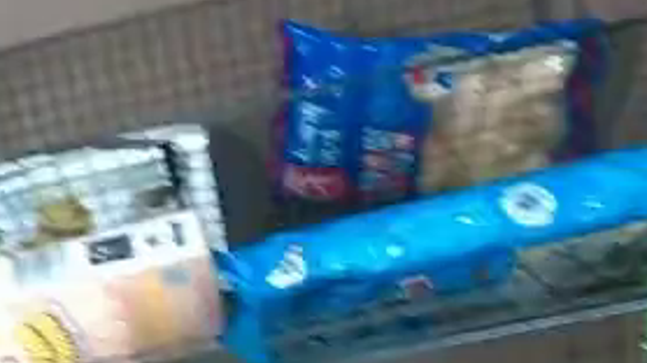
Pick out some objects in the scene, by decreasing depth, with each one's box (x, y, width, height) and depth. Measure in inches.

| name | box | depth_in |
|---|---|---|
| blue peanut bag | [275, 21, 88, 184] | 20.6 |
| blue cookie package | [277, 19, 330, 186] | 20.5 |

